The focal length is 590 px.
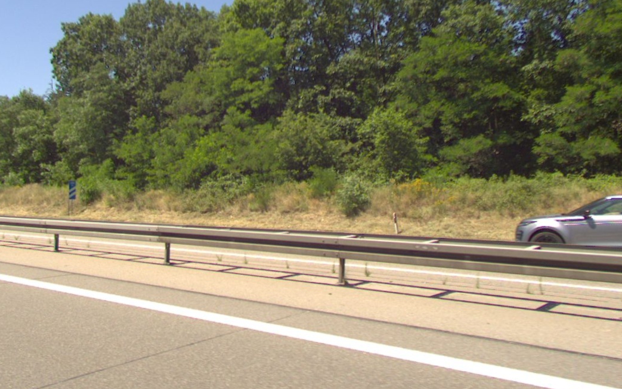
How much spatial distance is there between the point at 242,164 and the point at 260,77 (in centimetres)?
1255

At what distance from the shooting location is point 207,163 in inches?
1608

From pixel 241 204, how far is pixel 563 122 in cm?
1969

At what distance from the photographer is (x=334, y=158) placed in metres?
40.5

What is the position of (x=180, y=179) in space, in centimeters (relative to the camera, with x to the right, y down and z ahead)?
(-916, -104, 4087)

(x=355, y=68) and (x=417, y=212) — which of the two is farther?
(x=355, y=68)

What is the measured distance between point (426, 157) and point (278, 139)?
926 cm

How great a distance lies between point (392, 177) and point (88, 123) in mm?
36953

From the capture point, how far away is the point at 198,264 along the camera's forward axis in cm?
1151

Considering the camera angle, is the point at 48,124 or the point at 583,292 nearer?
the point at 583,292

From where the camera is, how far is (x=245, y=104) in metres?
48.9

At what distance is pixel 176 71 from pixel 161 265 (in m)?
48.3

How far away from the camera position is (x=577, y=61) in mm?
36539

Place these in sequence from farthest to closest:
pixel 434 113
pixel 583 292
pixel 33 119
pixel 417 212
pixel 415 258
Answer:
pixel 33 119
pixel 434 113
pixel 417 212
pixel 583 292
pixel 415 258

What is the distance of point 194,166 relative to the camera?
4125 cm

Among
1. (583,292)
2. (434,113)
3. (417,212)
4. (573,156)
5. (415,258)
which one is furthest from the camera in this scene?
(434,113)

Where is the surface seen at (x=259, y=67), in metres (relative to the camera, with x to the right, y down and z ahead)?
(-4.34, -10.41, 49.58)

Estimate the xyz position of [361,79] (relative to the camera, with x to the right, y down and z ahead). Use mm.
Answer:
(3900, -9025, 48549)

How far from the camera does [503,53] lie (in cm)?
4090

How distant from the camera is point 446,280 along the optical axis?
10.2 m

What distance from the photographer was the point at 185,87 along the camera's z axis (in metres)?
52.8

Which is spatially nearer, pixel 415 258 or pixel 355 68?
pixel 415 258

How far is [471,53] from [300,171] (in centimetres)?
1330
